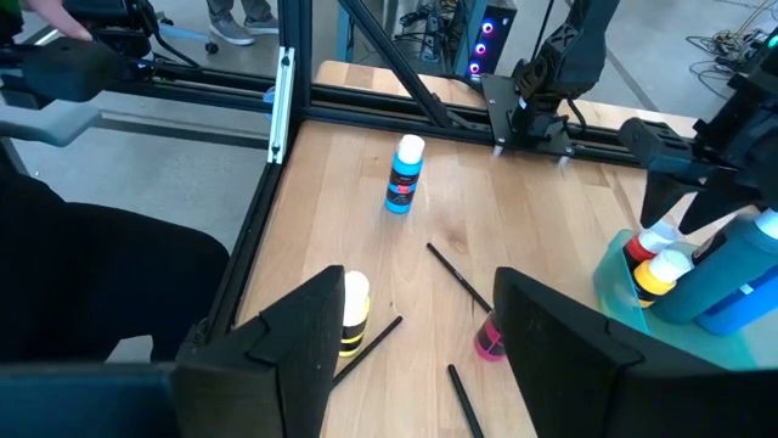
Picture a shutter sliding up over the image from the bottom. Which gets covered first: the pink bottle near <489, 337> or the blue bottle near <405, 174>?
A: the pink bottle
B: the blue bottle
A
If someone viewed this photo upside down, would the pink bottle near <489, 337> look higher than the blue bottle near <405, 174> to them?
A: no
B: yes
B
